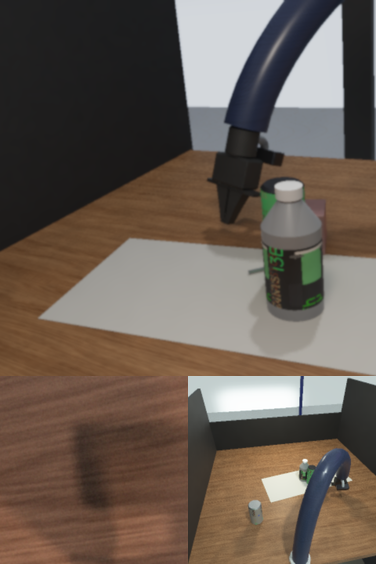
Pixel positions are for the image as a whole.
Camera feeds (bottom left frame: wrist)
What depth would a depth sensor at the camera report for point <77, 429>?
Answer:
About 97 millimeters from the camera.
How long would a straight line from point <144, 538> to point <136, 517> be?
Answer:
Somewhere around 9 millimeters.
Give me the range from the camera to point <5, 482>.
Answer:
About 110 millimeters from the camera.
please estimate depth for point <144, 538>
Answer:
Point <144, 538> sits about 109 millimeters away.
